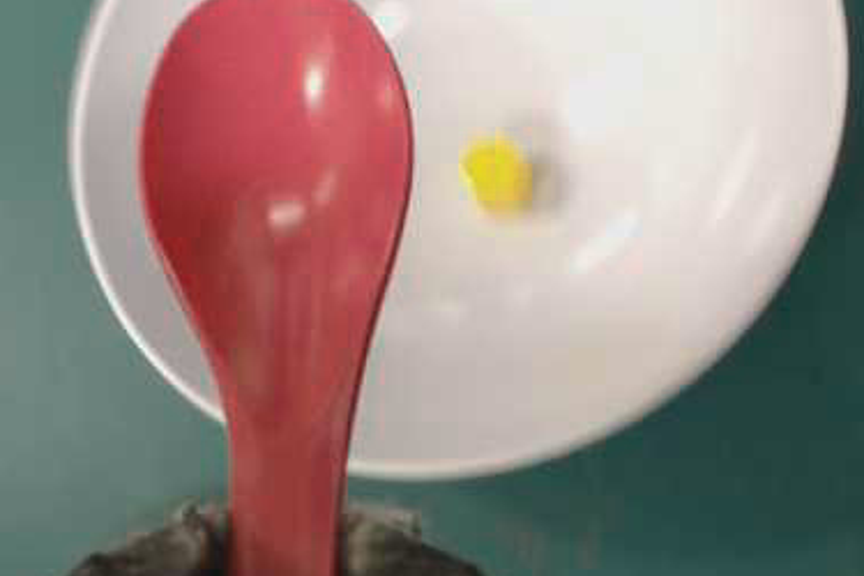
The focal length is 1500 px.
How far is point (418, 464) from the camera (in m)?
0.280
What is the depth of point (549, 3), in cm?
33.5
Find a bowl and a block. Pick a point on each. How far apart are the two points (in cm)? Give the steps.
Bowl: at (683, 319), depth ≈ 29.2 cm
Block: at (496, 176), depth ≈ 32.6 cm
Difference across the image ≈ 4.7 cm
Depth difference = 32.6 − 29.2 = 3.4 cm
Total distance = √(difference across the image² + depth difference²) = √(4.7² + 3.4²) = 5.8 cm
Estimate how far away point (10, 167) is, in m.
0.395
